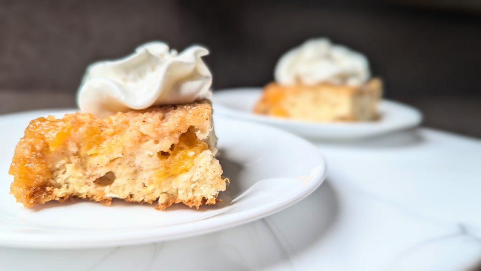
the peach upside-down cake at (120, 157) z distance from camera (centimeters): 24.6
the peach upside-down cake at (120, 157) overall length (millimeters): 79
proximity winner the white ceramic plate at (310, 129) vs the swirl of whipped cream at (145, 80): swirl of whipped cream
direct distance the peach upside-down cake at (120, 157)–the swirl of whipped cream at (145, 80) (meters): 0.037
